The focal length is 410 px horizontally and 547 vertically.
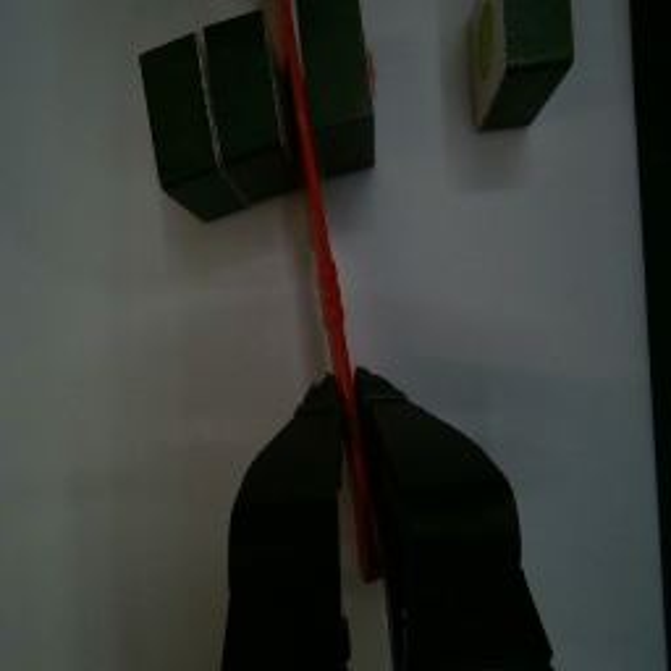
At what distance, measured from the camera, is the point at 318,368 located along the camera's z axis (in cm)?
15.0

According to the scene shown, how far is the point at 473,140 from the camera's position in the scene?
14.7 centimetres

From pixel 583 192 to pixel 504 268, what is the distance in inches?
1.34

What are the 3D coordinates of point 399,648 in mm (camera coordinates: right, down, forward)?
(15, 57, 100)

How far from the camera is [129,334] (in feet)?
0.507

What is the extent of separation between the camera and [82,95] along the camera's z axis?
6.16 inches

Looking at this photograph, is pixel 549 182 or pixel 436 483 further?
pixel 549 182

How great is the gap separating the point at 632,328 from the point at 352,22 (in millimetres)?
122

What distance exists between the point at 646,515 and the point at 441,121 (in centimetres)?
12.6

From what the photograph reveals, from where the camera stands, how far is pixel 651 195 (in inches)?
5.58

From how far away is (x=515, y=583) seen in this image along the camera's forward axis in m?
0.071

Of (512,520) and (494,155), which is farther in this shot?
(494,155)

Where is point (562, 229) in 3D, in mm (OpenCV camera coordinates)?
(79, -28, 144)

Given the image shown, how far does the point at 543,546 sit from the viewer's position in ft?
0.472

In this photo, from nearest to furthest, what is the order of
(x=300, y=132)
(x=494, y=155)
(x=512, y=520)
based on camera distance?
(x=512, y=520) < (x=300, y=132) < (x=494, y=155)

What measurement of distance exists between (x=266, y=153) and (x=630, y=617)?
0.552 feet

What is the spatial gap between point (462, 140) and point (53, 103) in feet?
0.512

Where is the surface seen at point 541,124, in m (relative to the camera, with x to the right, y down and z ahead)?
(0.072, -0.057, 0.145)

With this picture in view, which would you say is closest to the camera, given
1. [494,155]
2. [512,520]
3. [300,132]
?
[512,520]

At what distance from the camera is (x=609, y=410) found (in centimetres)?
14.3

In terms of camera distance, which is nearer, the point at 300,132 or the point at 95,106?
the point at 300,132

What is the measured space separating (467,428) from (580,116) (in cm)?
9.2

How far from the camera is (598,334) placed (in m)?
0.143
